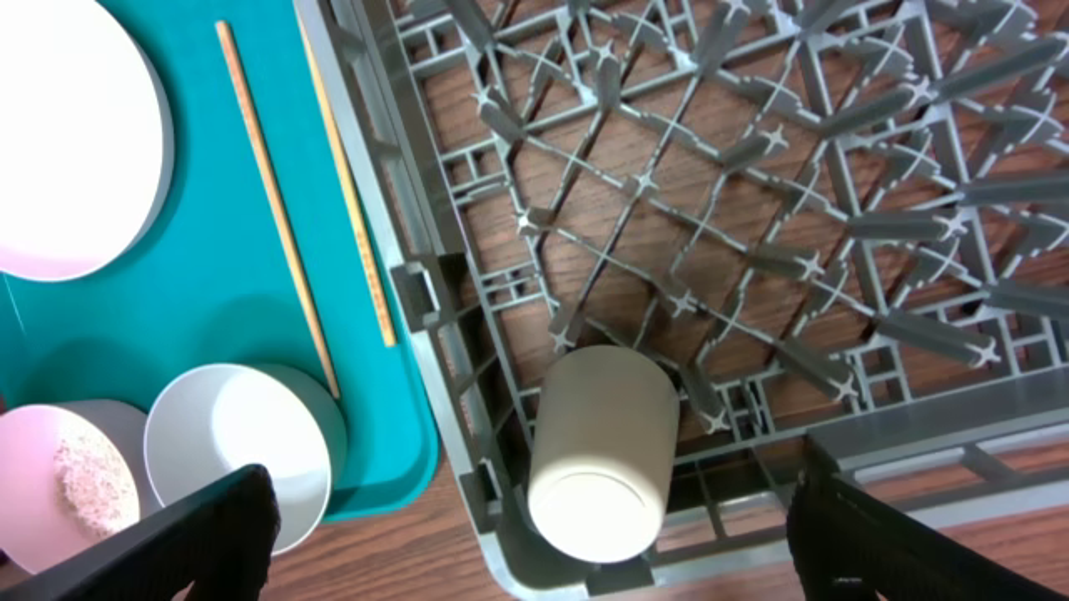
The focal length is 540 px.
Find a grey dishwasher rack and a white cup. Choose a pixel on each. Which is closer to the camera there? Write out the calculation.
Grey dishwasher rack: pixel (754, 199), depth ~ 29.4 cm
White cup: pixel (603, 451), depth ~ 21.7 cm
Compare the depths: 21.7 < 29.4
Answer: white cup
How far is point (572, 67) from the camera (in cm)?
29.0
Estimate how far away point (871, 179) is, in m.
0.280
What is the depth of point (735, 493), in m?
0.262
